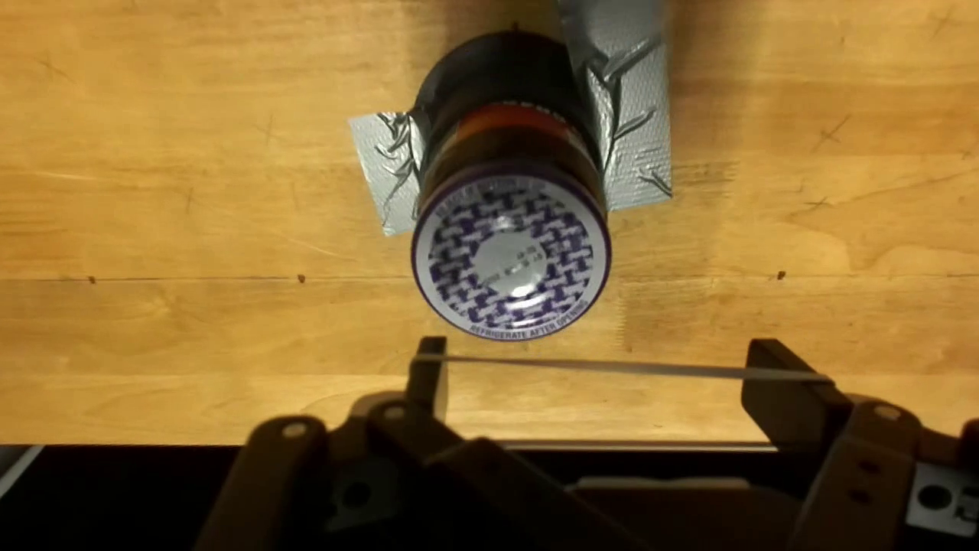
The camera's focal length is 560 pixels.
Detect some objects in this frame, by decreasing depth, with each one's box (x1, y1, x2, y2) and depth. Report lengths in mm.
1. silver duct tape: [350, 0, 672, 236], 275 mm
2. glass jam jar: [411, 32, 611, 341], 178 mm

